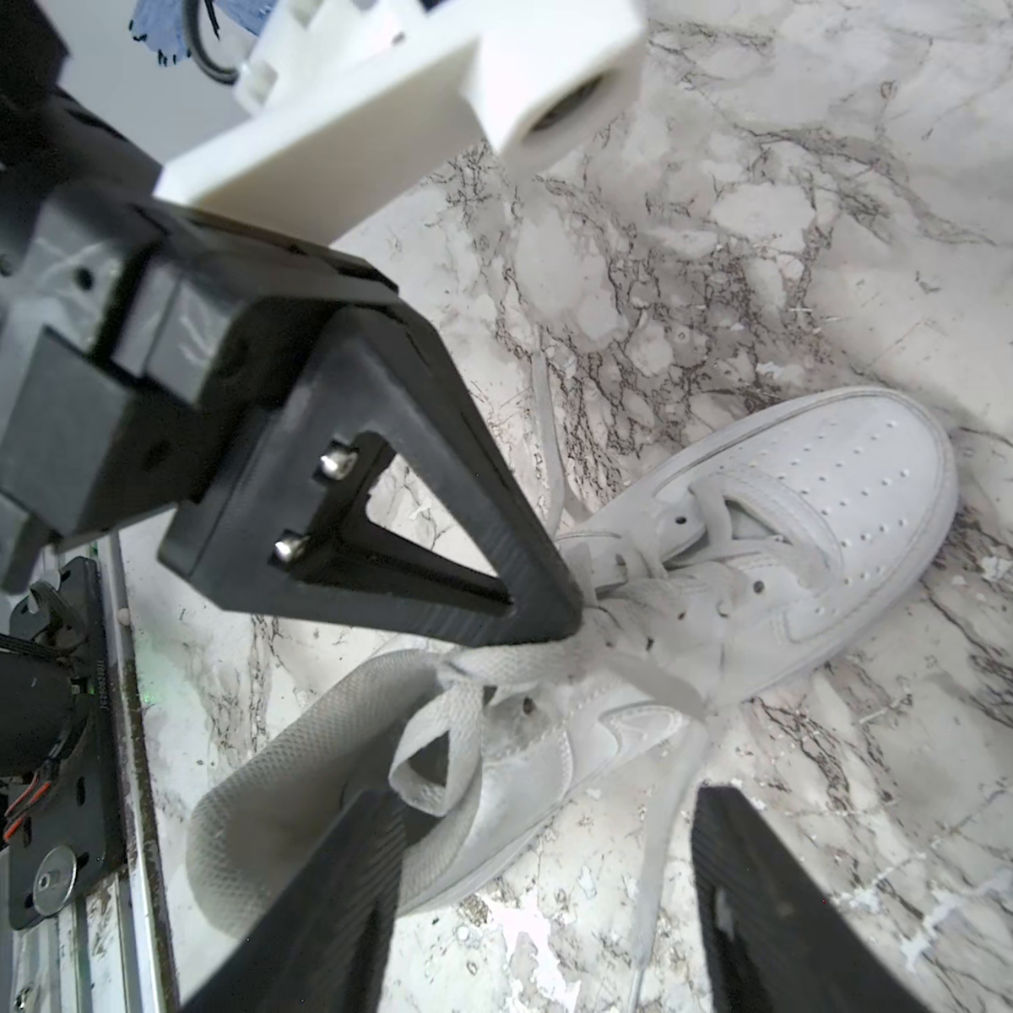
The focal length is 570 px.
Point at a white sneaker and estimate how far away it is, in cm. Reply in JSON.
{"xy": [744, 560], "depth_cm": 17.6}
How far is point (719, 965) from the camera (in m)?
0.084
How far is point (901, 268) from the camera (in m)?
0.274
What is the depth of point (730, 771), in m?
0.224
